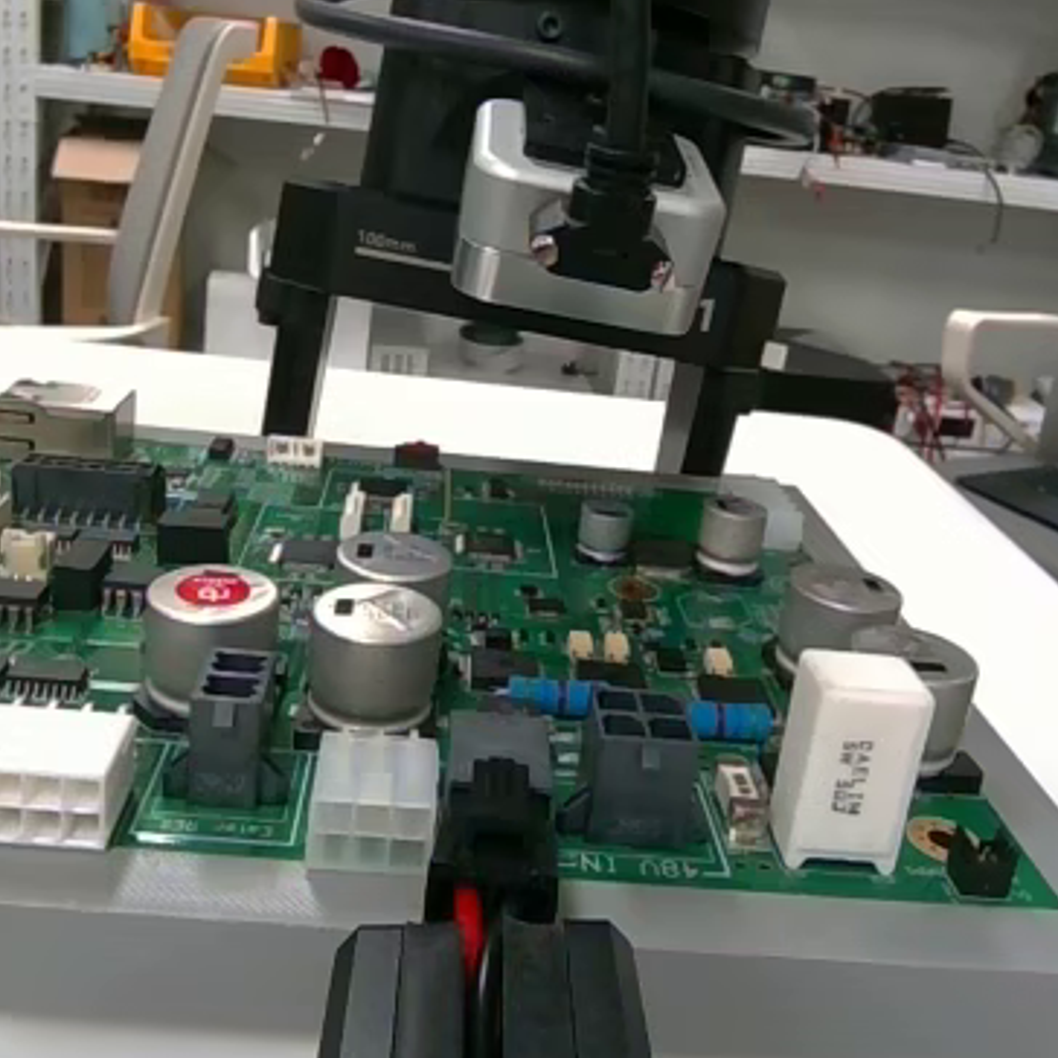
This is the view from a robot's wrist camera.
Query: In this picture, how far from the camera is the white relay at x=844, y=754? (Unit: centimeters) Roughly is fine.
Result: ~13 cm.
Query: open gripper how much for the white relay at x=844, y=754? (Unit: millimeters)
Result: ~16 mm.
